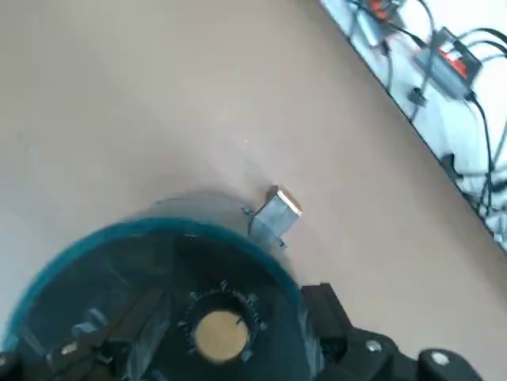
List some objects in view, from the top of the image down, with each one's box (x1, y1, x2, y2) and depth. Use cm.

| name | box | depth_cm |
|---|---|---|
| gray electronic device | [350, 0, 405, 47] | 45.5 |
| gray electronic device | [414, 28, 482, 100] | 46.0 |

